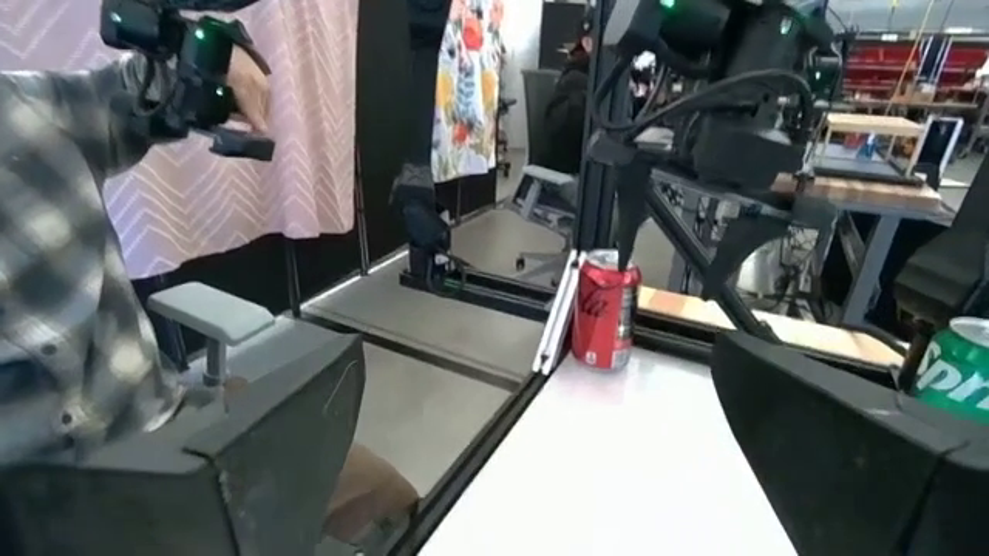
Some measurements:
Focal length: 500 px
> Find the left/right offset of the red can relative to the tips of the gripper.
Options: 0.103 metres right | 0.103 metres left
0.103 metres right
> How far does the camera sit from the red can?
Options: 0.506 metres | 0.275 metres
0.506 metres
